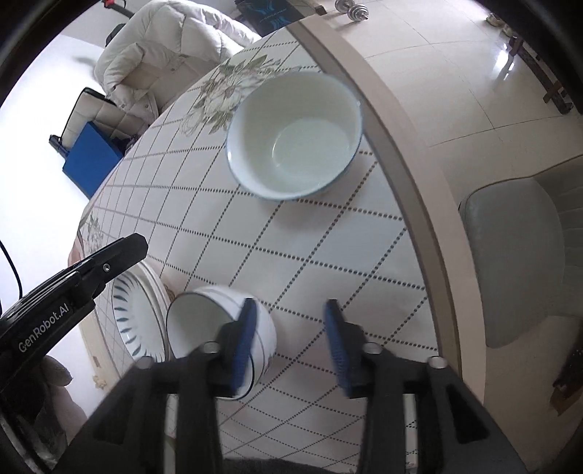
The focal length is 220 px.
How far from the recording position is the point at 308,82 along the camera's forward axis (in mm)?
149

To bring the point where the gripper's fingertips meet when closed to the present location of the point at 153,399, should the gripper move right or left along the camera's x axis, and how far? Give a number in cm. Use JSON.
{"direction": "left", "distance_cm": 4.7}

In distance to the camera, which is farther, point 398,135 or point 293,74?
point 398,135

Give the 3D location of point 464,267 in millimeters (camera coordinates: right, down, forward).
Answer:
(159, 17, 159)

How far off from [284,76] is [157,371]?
0.215m

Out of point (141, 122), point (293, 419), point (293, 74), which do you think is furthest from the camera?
point (141, 122)

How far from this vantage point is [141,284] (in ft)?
0.855

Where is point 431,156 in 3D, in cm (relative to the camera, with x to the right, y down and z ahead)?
(13.2, -8.4, 16.5)

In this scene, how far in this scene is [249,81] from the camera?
235mm

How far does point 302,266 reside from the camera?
22.0cm

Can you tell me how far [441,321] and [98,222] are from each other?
0.696 metres

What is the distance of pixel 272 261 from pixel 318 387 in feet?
0.501

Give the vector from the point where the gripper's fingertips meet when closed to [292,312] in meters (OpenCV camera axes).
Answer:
(0.002, 0.030, 0.097)

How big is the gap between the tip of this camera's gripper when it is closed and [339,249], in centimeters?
9.5

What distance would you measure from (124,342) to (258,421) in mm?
283

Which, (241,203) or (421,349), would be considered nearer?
(421,349)

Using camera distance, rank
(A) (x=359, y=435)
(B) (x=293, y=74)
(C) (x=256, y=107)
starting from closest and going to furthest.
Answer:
(B) (x=293, y=74) < (C) (x=256, y=107) < (A) (x=359, y=435)

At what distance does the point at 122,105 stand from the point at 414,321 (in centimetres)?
104.6

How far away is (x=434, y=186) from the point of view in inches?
6.58

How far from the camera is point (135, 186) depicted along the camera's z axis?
0.336 meters

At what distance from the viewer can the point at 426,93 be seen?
2.311ft

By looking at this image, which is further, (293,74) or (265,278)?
(265,278)

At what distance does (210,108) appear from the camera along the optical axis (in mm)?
260

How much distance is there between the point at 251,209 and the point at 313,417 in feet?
0.867

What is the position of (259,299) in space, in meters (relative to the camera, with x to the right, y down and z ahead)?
(-0.033, 0.057, 0.241)

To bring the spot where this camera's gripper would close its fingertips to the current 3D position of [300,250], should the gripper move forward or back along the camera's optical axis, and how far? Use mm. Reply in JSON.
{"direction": "forward", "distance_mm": 91}

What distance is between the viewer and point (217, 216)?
0.258 m
